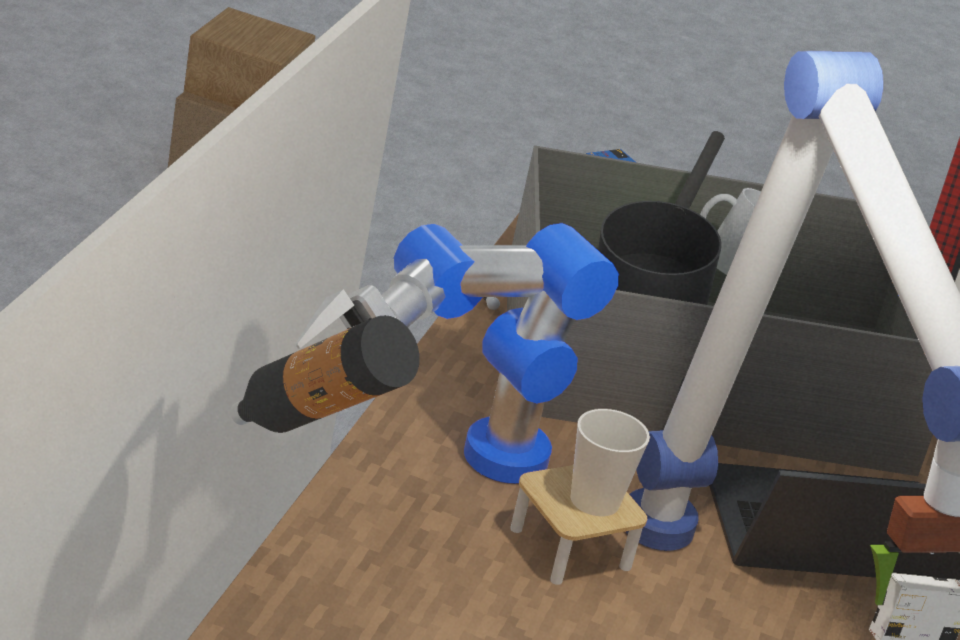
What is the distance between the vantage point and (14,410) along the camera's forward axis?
2470 mm

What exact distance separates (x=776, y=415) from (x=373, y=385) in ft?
2.448

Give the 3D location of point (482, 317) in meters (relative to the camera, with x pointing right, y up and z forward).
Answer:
(0.004, 0.004, 3.243)

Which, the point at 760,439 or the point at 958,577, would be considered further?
the point at 760,439

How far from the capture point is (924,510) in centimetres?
221.5

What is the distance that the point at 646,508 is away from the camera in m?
2.830

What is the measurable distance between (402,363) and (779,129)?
12.292ft

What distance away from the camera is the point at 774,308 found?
11.178ft

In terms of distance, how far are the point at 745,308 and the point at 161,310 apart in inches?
30.41

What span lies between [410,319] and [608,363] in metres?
0.362

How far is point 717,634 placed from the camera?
270.2 cm

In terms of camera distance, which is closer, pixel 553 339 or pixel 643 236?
pixel 553 339

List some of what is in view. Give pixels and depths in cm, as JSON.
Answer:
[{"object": "cup", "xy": [605, 459], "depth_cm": 266.9}, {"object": "pot", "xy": [666, 241], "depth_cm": 311.0}]

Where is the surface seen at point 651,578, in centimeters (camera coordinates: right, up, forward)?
(22.1, -33.3, 277.5)

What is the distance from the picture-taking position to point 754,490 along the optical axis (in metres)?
2.965

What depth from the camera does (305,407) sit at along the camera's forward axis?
2616 mm

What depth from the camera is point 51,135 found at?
17.470 ft
